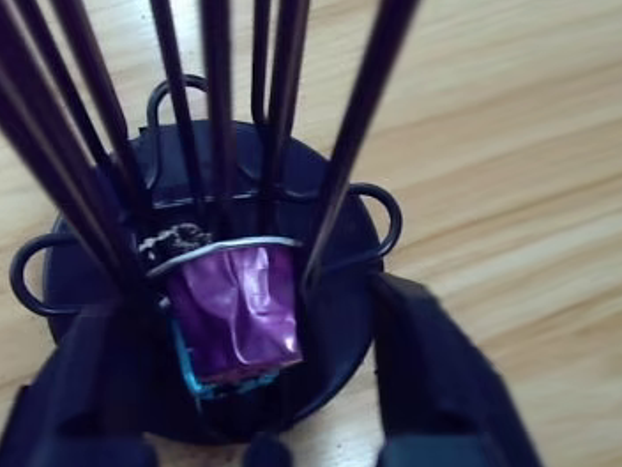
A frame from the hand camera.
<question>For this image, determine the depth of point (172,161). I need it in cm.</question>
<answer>18 cm.</answer>
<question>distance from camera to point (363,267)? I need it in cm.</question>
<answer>18 cm.</answer>
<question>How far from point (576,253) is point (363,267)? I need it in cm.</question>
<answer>8 cm.</answer>
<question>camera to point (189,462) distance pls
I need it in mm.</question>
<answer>153 mm.</answer>
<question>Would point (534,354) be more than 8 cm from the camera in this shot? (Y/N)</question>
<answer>Y.</answer>
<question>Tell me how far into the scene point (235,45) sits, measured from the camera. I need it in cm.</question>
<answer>21 cm.</answer>
